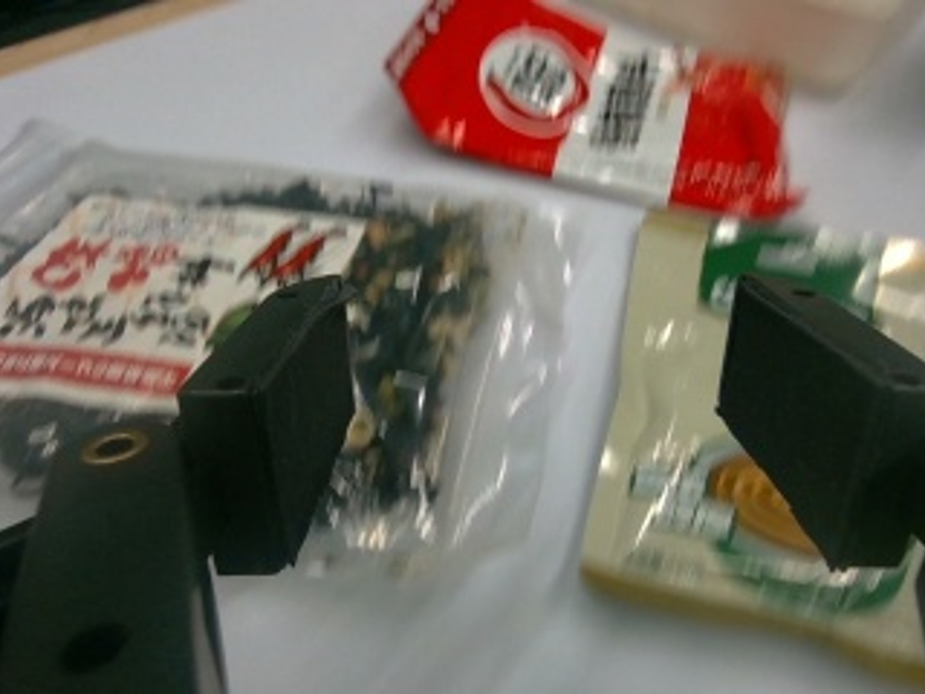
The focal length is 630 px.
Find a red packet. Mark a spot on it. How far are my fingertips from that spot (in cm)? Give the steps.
Where the fingertips would meet: pixel (527, 320), depth ≈ 10.8 cm
Red packet: pixel (539, 93), depth ≈ 36.0 cm
Ahead = object depth − fingertip depth = 36.0 − 10.8 = 25.2 cm
Right of the fingertips ≈ 1.8 cm
Down from the fingertips ≈ -14.1 cm
Total distance = √(ahead² + right² + down²) = √(25.2² + 1.8² + (-14.1)²) = 28.9 cm
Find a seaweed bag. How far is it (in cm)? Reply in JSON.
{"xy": [76, 279], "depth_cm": 22.5}
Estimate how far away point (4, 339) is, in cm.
20.6
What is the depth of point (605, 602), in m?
0.192
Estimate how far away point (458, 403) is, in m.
0.218
